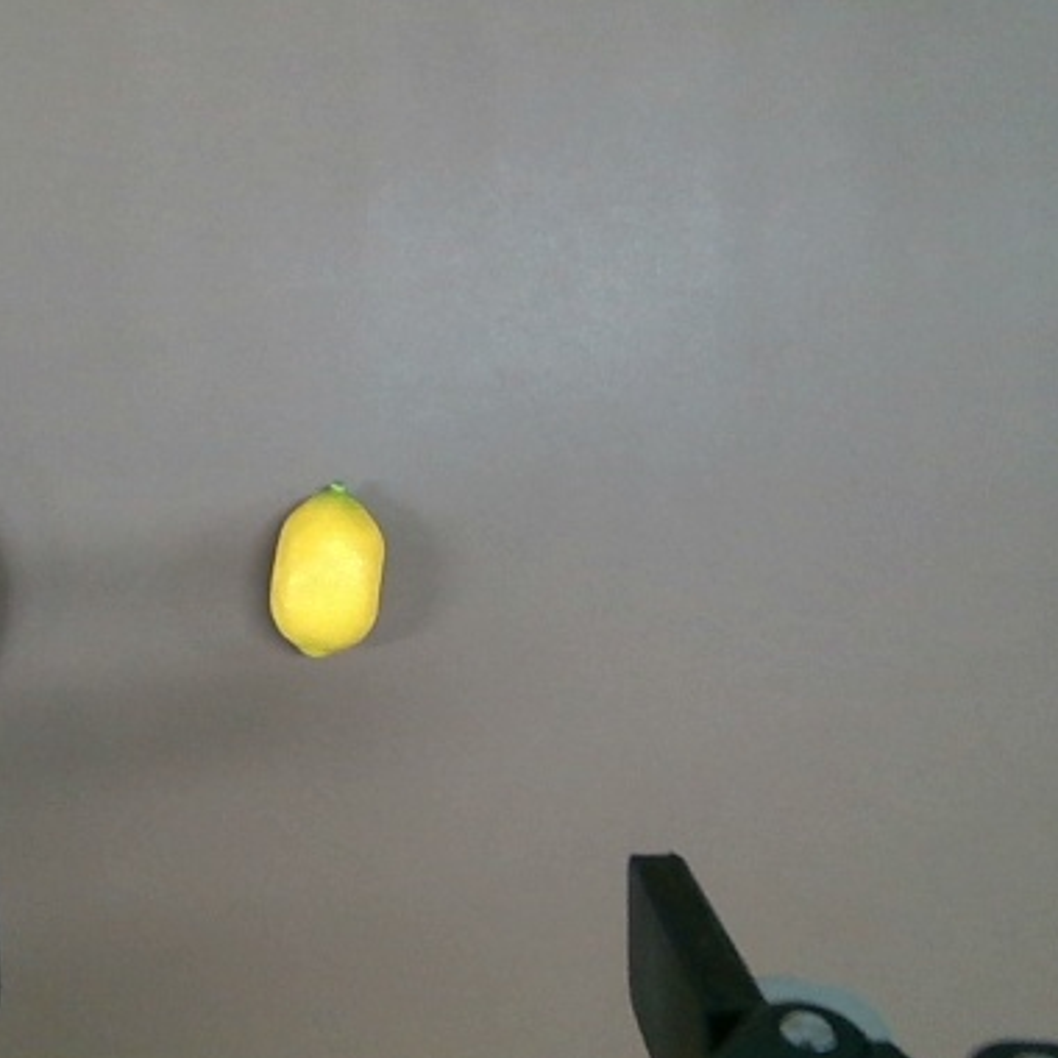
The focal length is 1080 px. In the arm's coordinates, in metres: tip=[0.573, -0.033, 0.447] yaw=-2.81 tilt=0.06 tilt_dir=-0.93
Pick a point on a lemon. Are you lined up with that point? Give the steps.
Lemon: at (332, 544)
Spot straight below the gripper: (370, 550)
Offset right in the picture ≈ -0.019 m
Offset up in the picture ≈ 0.004 m
Picture right, in the arm's axes = (cos(yaw), sin(yaw)) = (cos(-2.81), sin(-2.81)) = (-0.946, -0.326)
Picture up, in the arm's axes = (-sin(yaw), cos(yaw)) = (0.326, -0.946)
Move = offset right * picture right + offset up * picture up = -0.019 * (-0.946, -0.326) + 0.004 * (0.326, -0.946) = (0.019, 0.002) m
Target = tip + move = (0.573, -0.033) + (0.019, 0.002) = (0.592, -0.031) m
Length of the move = sqrt(0.019^2 + 0.002^2) = 0.019 m
Lined up (within 0.02 m)? 0.019 < 0.02, so yes
